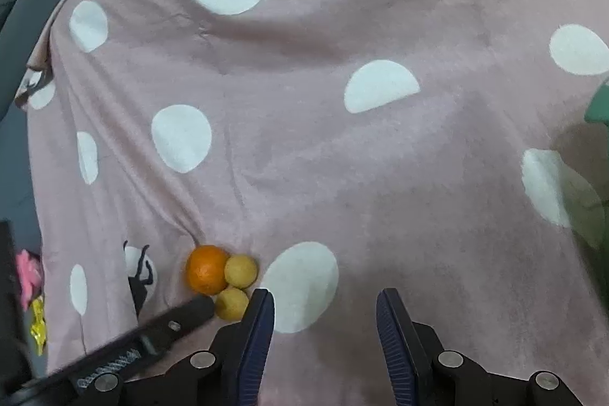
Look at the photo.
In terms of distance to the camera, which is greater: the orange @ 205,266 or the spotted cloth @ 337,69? spotted cloth
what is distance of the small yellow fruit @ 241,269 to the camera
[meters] 0.247
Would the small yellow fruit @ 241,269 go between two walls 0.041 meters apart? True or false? True
